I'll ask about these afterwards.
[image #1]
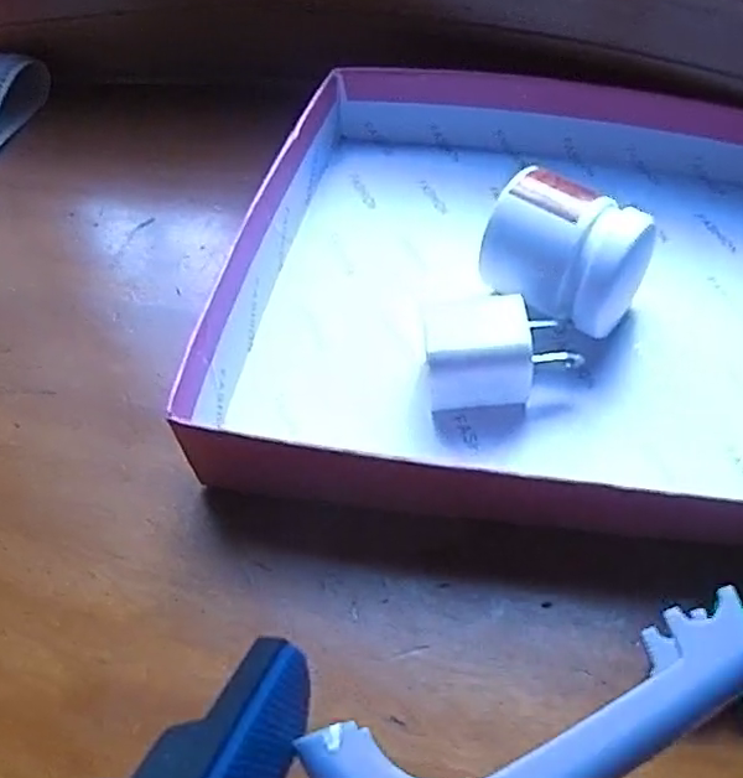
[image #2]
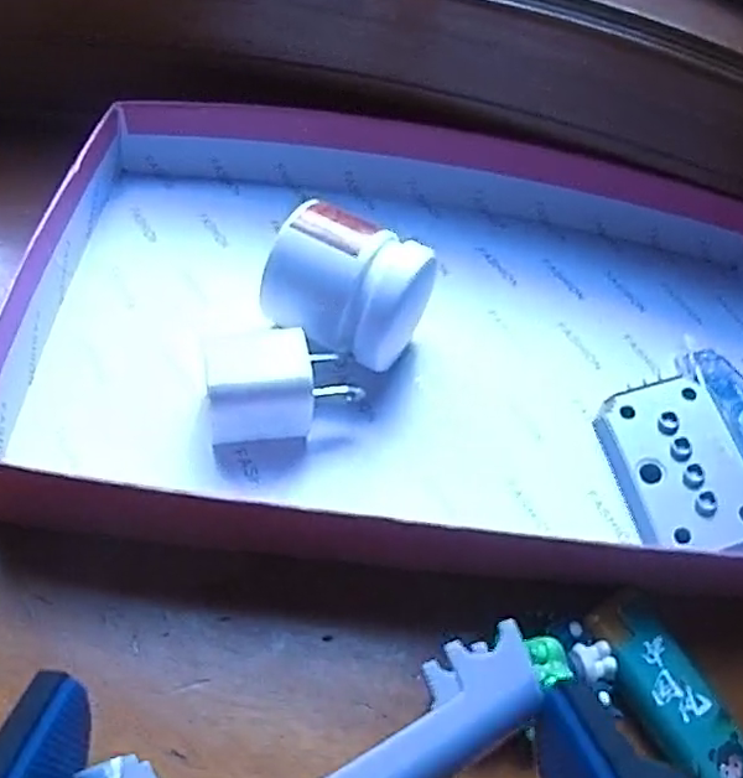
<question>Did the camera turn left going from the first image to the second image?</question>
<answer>No.</answer>
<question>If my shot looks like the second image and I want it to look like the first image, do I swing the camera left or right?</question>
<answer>Left.</answer>
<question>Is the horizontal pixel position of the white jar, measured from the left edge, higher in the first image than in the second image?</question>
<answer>Yes.</answer>
